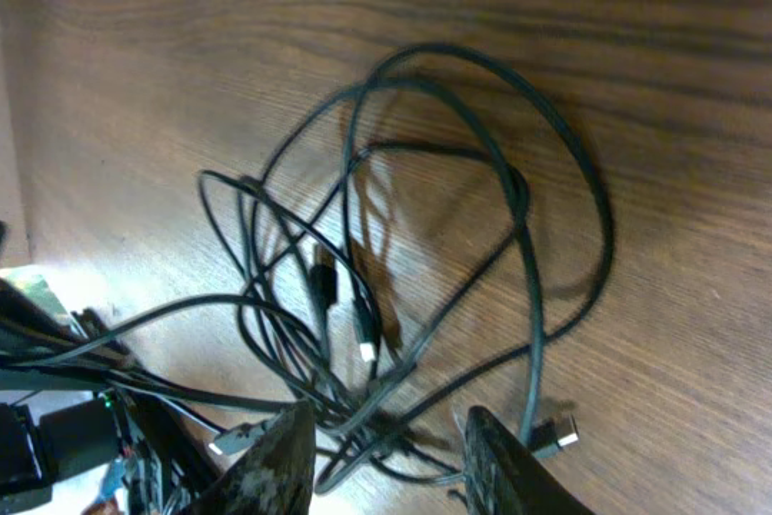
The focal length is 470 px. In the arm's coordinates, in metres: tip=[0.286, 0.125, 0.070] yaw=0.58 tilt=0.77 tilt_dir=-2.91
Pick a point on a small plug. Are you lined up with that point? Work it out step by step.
Small plug: at (555, 435)
Spot straight below the gripper: (559, 328)
Gap right in the image: about 0.003 m
Gap up in the image: about -0.038 m
Image right, in the arm's axes = (cos(yaw), sin(yaw)) = (cos(0.58), sin(0.58)) = (0.836, 0.548)
Image up, in the arm's axes = (-sin(yaw), cos(yaw)) = (-0.548, 0.836)
Move = gap right * image right + gap up * image up = 0.003 * (0.836, 0.548) + (-0.038) * (-0.548, 0.836) = (0.023, -0.030) m
New position = tip + move = (0.286, 0.125) + (0.023, -0.030) = (0.309, 0.095) m
Distance to move = sqrt(0.023^2 + (-0.030)^2) = 0.038 m
Lined up (within 0.02 m)? 0.038 >= 0.02, so no
